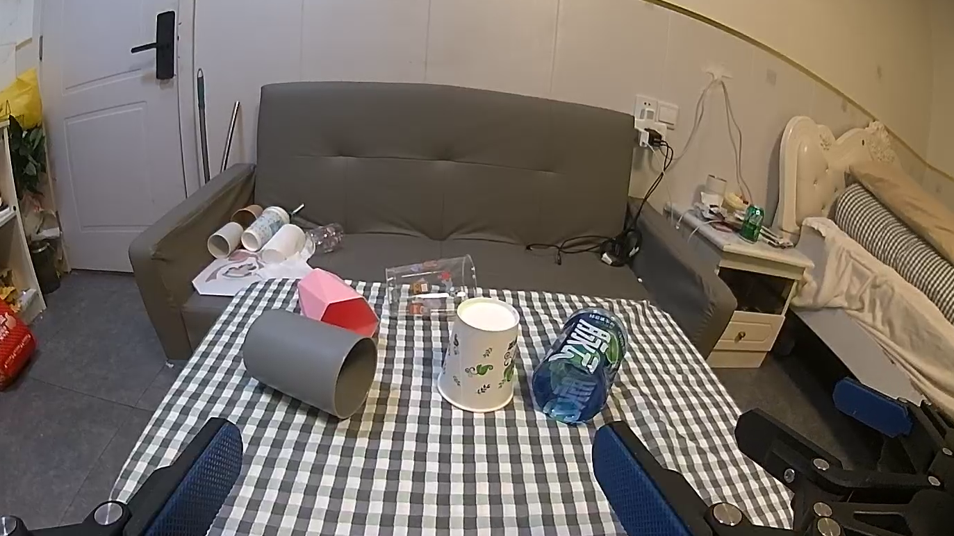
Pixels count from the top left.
Working rightmost-first in the camera view, which should be grasped before the other, the grey cup near [310, 351] or the blue printed cup near [580, 365]? Answer: the blue printed cup
Would a rightward swipe starting at the blue printed cup near [580, 365], as seen by the camera, head toward the grey cup near [310, 351]? Answer: no
